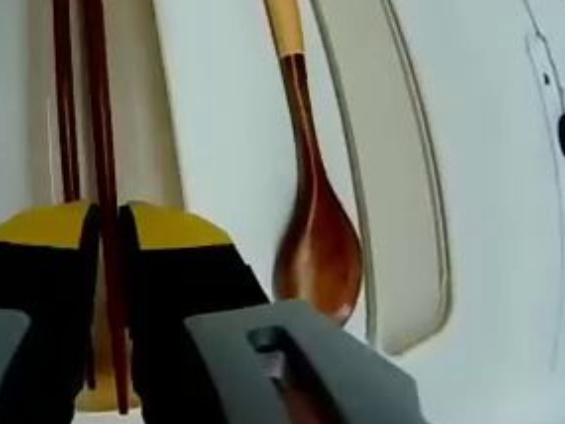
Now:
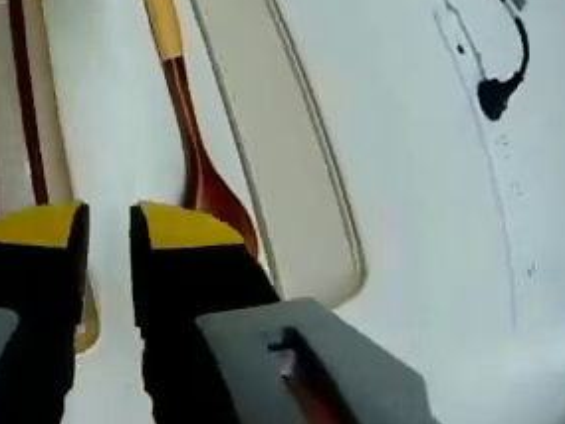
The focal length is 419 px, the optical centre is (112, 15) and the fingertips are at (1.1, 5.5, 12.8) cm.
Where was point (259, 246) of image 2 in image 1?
[362, 270]
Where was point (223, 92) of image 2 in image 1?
[339, 96]
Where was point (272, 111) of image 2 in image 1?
[386, 123]
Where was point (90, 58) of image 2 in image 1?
[201, 46]
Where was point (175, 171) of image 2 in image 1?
[289, 181]
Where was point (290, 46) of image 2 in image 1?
[403, 52]
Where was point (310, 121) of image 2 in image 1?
[419, 138]
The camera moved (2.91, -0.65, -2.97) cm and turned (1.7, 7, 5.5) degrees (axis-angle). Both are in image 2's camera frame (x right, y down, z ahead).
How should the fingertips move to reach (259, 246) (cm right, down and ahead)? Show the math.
Match in image 1: (362, 270)
Lens distortion: too large to triangulate
Depth by eye ≈ 17.0 cm
Right of the camera ≈ 7.1 cm
Down from the camera ≈ 11.1 cm
Offset = (right, down, depth) - fingertips = (7.1, 11.1, 17.0) - (1.1, 5.5, 12.8) = (6.0, 5.6, 4.2) cm
Between the fingers? no
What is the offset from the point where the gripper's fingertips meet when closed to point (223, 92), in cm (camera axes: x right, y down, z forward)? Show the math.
Match in image 1: (339, 96)
Lens distortion: too large to triangulate
Depth by eye ≈ 21.3 cm
Right of the camera ≈ 5.8 cm
Down from the camera ≈ 4.1 cm
Offset = (right, down, depth) - fingertips = (5.8, 4.1, 21.3) - (1.1, 5.5, 12.8) = (4.7, -1.4, 8.5) cm
Between the fingers? no
